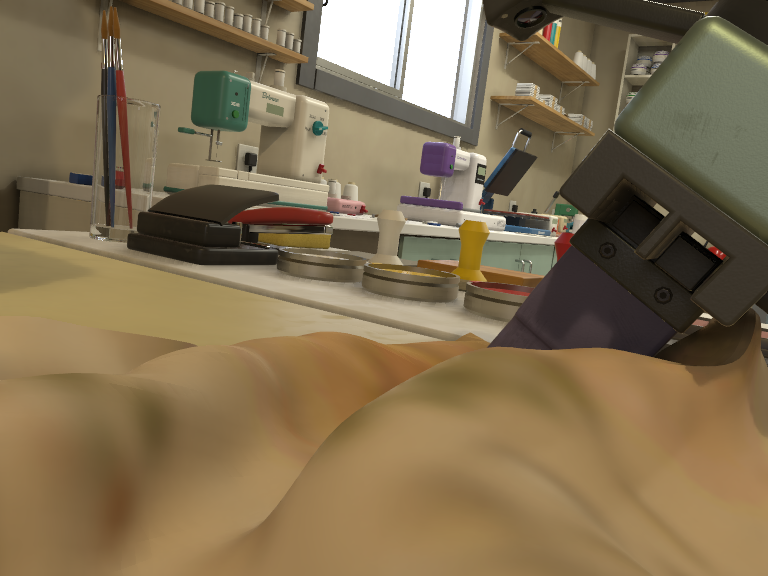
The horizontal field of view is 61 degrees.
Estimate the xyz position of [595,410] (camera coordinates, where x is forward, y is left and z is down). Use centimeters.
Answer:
(15.3, -5.0, 2.9)

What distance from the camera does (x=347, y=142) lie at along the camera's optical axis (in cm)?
241.8

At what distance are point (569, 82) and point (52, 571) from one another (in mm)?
4357

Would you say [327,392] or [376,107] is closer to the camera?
[327,392]

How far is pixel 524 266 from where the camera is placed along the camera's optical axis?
2.570 m

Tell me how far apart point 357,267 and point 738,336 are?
432 millimetres

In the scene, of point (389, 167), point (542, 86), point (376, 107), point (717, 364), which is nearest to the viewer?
point (717, 364)

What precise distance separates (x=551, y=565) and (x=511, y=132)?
3.696 m

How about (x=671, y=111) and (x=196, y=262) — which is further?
(x=196, y=262)

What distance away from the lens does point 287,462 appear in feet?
0.535

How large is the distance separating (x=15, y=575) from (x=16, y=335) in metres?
0.087

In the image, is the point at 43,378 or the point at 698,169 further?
the point at 698,169

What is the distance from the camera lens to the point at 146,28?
1663 mm

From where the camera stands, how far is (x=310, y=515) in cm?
10.2

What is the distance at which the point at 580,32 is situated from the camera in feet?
13.795

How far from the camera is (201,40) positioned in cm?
180.7

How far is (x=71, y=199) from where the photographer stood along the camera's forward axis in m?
1.341

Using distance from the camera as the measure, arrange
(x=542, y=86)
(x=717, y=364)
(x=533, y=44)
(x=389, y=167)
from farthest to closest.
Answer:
(x=542, y=86) > (x=533, y=44) > (x=389, y=167) > (x=717, y=364)

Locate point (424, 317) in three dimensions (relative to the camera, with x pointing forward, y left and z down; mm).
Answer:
(448, -28, 20)

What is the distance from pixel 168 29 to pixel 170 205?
4.206 ft

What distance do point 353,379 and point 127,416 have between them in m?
0.092

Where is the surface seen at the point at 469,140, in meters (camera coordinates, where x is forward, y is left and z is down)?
(3.160, -0.417, -0.719)

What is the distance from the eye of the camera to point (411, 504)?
0.092 m
